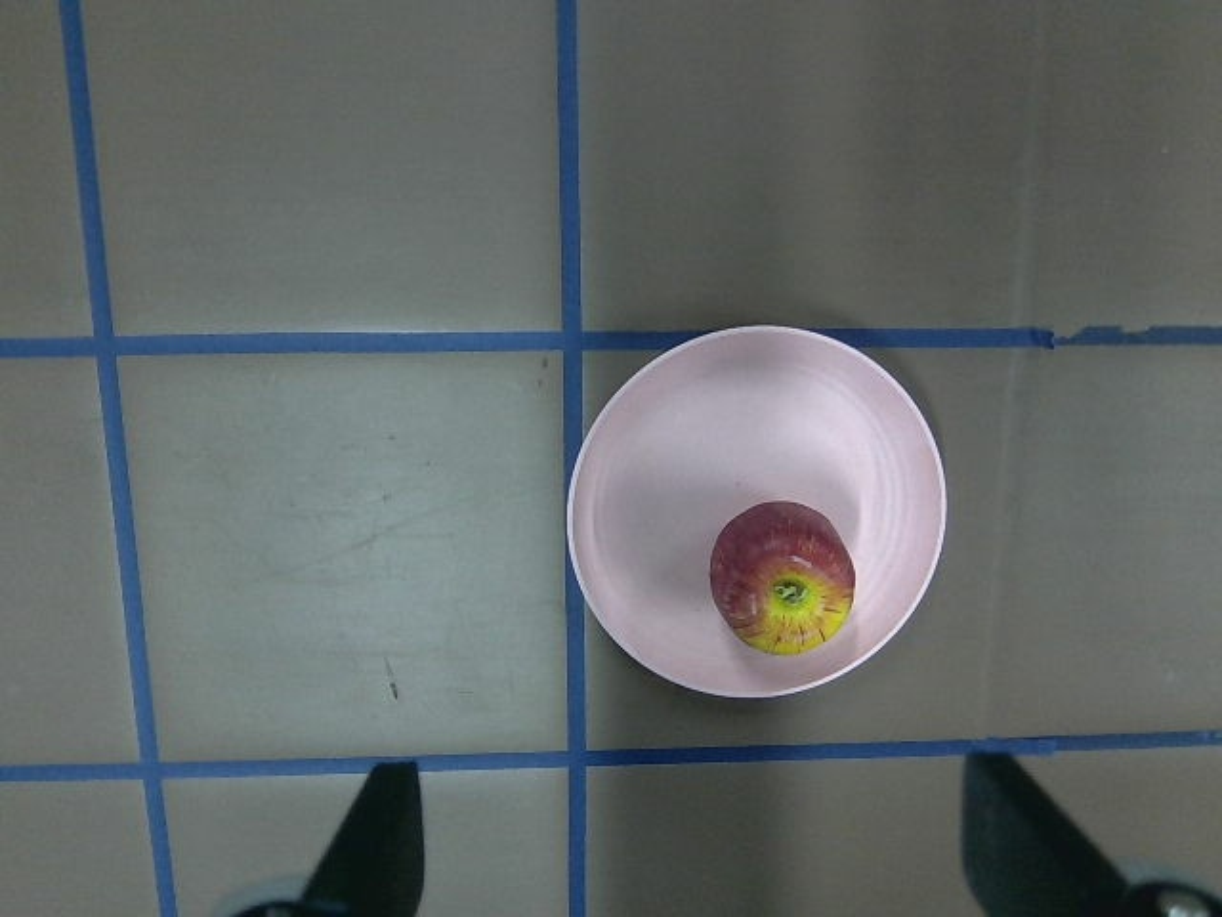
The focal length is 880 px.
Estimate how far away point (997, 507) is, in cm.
49.5
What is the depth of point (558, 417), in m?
0.47
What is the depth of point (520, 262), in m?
0.46
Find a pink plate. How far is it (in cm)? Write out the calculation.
Location: (739, 419)
Edge pixels: (621, 647), (890, 378)
Size in the image = sqrt((890 - 621)^2 + (647 - 378)^2) = 380 px
True size: about 19.9 cm
Depth = focal length * true size / size in the image = 880 * 19.9 / 380 = 46.1 cm
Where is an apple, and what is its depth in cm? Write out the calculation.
Location: (783, 577)
Edge pixels: (744, 511), (819, 645)
Size in the image = sqrt((819 - 744)^2 + (645 - 511)^2) = 154 px
True size: about 7.4 cm
Depth = focal length * true size / size in the image = 880 * 7.4 / 154 = 42.3 cm
